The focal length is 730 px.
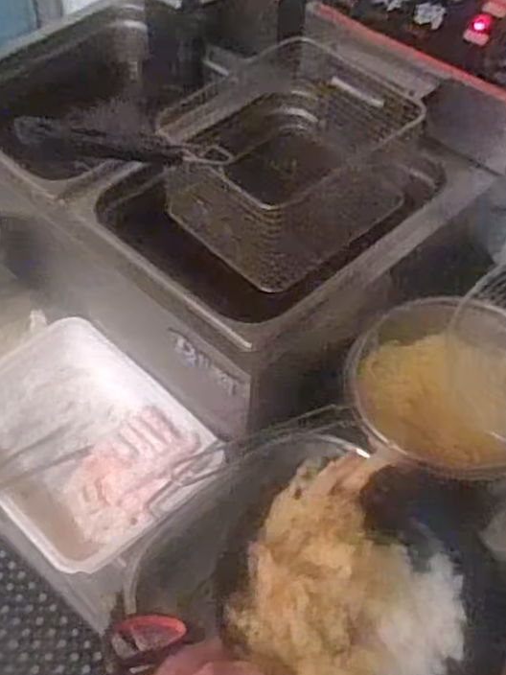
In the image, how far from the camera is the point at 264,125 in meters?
0.82

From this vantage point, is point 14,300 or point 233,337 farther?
point 14,300

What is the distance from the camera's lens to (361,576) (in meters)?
0.45

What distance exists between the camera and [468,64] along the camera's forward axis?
73.7cm

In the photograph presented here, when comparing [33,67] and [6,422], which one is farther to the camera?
[33,67]

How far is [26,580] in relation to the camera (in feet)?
4.66

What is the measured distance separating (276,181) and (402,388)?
26.7cm

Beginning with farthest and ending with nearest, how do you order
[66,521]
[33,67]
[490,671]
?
[33,67] > [66,521] > [490,671]

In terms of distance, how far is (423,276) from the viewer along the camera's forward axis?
90.6cm

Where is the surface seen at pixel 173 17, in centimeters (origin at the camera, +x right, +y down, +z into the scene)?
(-9.5, -36.4, 87.8)

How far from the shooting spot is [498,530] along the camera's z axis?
0.67m

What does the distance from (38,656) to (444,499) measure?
3.375 feet

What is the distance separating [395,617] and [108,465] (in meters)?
0.33

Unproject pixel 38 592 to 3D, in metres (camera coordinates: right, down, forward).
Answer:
(-0.439, 0.524, 1.410)

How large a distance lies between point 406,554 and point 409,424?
0.23 m

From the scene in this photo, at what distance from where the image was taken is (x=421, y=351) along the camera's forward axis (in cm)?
72.7

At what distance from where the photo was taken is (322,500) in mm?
471

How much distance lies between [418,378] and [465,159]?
0.718 feet

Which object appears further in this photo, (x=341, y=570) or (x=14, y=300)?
(x=14, y=300)

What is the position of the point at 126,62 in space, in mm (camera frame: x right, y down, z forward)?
(-165, -345, 955)

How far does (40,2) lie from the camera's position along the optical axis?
1214 millimetres

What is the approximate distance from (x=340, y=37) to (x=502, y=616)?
567 millimetres

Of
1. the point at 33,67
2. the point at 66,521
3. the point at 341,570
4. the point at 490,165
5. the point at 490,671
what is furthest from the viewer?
the point at 33,67
